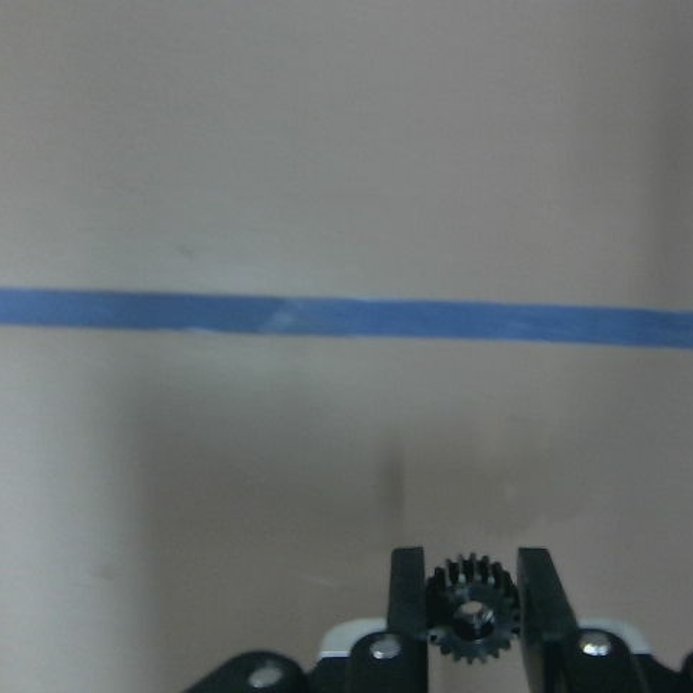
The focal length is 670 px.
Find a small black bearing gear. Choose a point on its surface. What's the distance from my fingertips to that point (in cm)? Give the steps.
Where the fingertips would meet: at (469, 588), depth ≈ 16.0 cm
Small black bearing gear: at (474, 605), depth ≈ 15.5 cm
Ahead = object depth - fingertip depth = 15.5 - 16.0 = -0.5 cm
Right of the fingertips ≈ 0.1 cm
Down from the fingertips ≈ 0.2 cm
Total distance = √(ahead² + right² + down²) = √((-0.5)² + 0.1² + 0.2²) = 0.5 cm
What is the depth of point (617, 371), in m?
0.177
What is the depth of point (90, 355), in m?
0.177
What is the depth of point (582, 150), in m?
0.169
